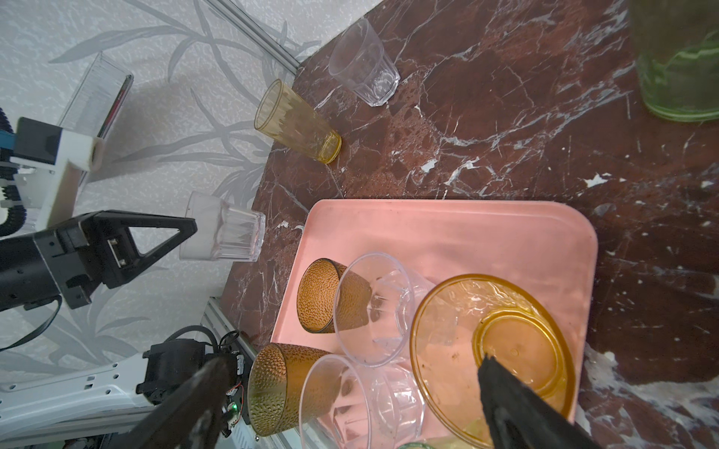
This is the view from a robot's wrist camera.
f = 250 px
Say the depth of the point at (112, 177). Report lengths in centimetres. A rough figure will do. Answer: 59 centimetres
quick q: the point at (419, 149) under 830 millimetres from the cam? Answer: yes
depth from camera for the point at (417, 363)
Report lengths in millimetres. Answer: 164 millimetres
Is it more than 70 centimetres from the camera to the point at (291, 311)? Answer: no
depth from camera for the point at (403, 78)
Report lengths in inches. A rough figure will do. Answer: 16 inches
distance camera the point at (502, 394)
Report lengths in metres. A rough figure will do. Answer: 0.08 metres
